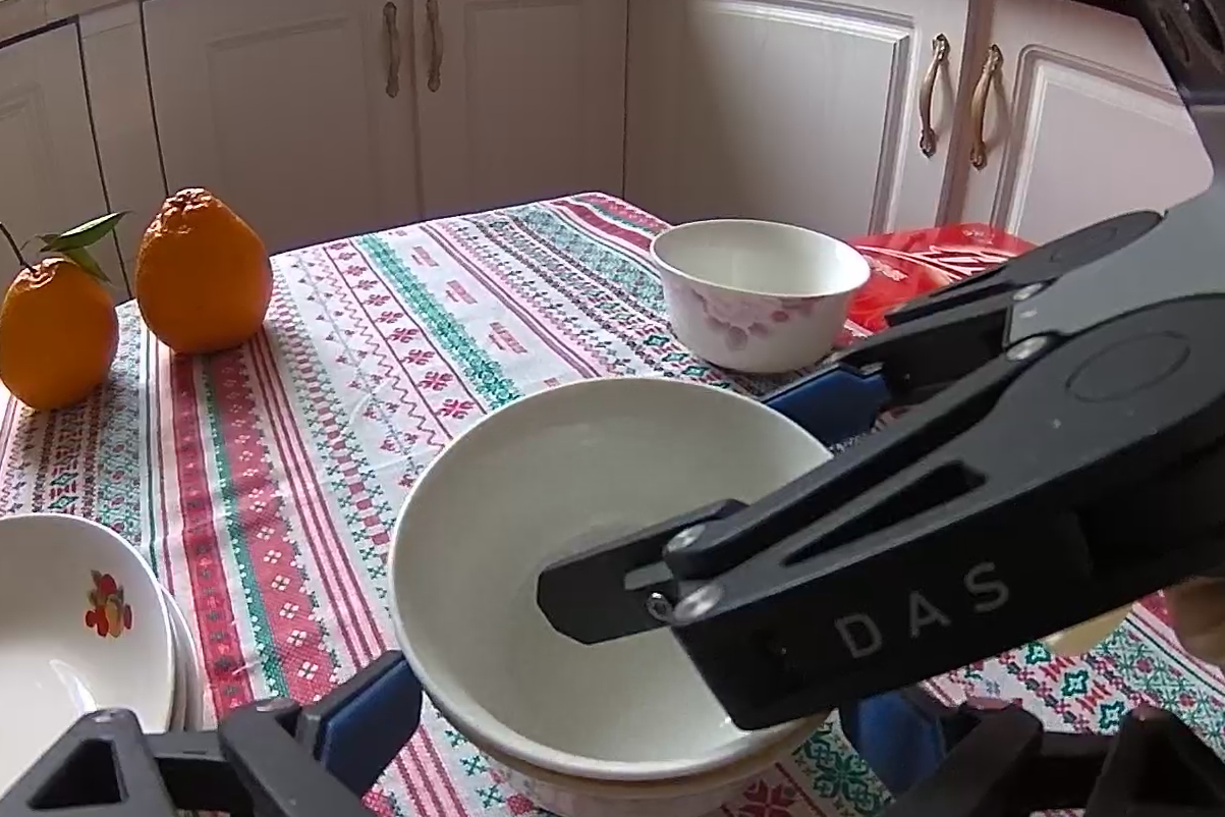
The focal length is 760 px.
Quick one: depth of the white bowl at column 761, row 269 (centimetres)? 40.6 centimetres
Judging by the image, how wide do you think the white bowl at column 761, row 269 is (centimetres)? 8.7 centimetres
